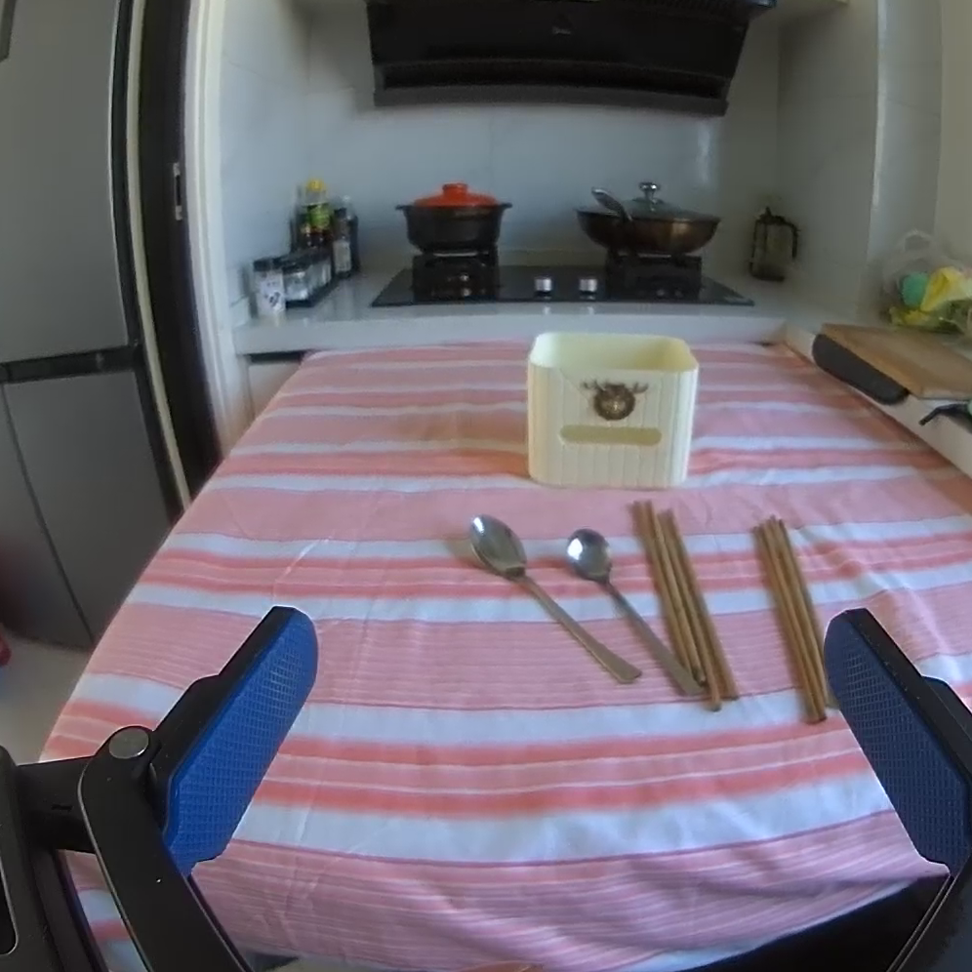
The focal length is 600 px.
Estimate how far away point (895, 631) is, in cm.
39.6
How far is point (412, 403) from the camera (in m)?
0.781
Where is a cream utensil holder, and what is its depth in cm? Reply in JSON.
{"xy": [609, 400], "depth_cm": 55.9}
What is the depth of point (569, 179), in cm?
147.0
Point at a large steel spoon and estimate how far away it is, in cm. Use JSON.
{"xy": [495, 546], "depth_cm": 47.8}
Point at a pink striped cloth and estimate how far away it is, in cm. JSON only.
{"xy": [467, 796], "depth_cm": 28.2}
